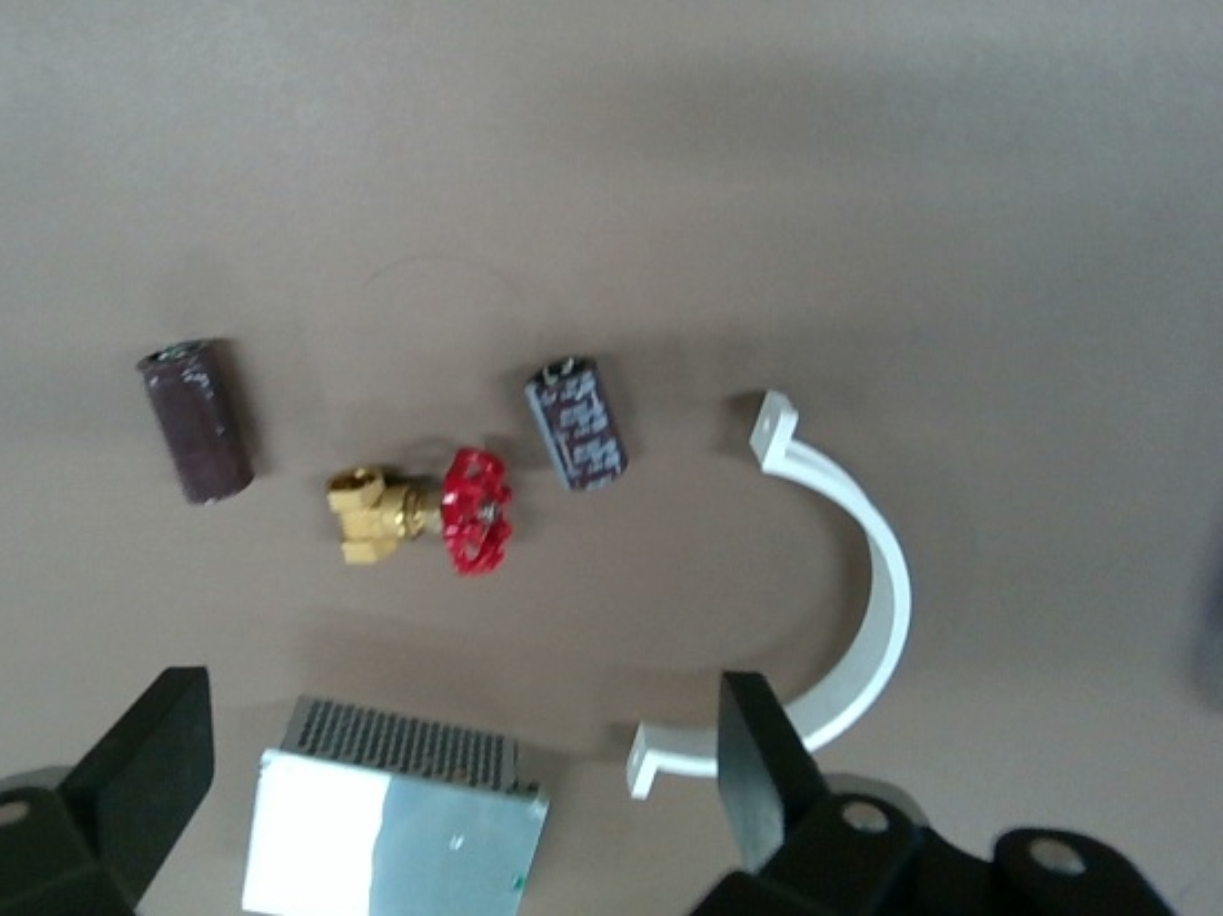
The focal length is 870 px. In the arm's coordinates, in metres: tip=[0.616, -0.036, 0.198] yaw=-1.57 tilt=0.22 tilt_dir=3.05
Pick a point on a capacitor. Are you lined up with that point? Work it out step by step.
Capacitor: pixel (563, 392)
Spot straight below the gripper: (501, 394)
Error right in the image ≈ 0.025 m
Error up in the image ≈ 0.009 m
Image right, in the arm's axes = (cos(yaw), sin(yaw)) = (cos(-1.57), sin(-1.57)) = (0.001, -1.000)
Image up, in the arm's axes = (-sin(yaw), cos(yaw)) = (1.000, 0.001)
Move = error right × image right + error up × image up = 0.025 × (0.001, -1.000) + 0.009 × (1.000, 0.001) = (0.009, -0.025) m
Target = tip + move = (0.616, -0.036) + (0.009, -0.025) = (0.625, -0.061) m
Distance to move = √(0.009² + (-0.025)²) = 0.027 m
Lined up (within 0.02 m)? 0.027 ≥ 0.02, so no
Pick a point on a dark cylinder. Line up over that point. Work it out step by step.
Dark cylinder: pixel (187, 394)
Spot straight below the gripper: (501, 394)
Error right in the image ≈ -0.123 m
Error up in the image ≈ 0.009 m
Image right, in the arm's axes = (cos(yaw), sin(yaw)) = (cos(-1.57), sin(-1.57)) = (0.001, -1.000)
Image up, in the arm's axes = (-sin(yaw), cos(yaw)) = (1.000, 0.001)
Move = error right × image right + error up × image up = -0.123 × (0.001, -1.000) + 0.009 × (1.000, 0.001) = (0.009, 0.123) m
Target = tip + move = (0.616, -0.036) + (0.009, 0.123) = (0.625, 0.087) m
Distance to move = √(0.009² + 0.123²) = 0.123 m
Lined up before moving (within 0.02 m)? 0.123 ≥ 0.02, so no
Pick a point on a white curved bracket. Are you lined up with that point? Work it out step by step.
White curved bracket: pixel (681, 750)
Spot straight below the gripper: (501, 394)
Error right in the image ≈ 0.079 m
Error up in the image ≈ -0.171 m
Image right, in the arm's axes = (cos(yaw), sin(yaw)) = (cos(-1.57), sin(-1.57)) = (0.001, -1.000)
Image up, in the arm's axes = (-sin(yaw), cos(yaw)) = (1.000, 0.001)
Move = error right × image right + error up × image up = 0.079 × (0.001, -1.000) + (-0.171) × (1.000, 0.001) = (-0.171, -0.079) m
Target = tip + move = (0.616, -0.036) + (-0.171, -0.079) = (0.445, -0.115) m
Distance to move = √((-0.171)² + (-0.079)²) = 0.188 m
Lined up (within 0.02 m)? 0.188 ≥ 0.02, so no
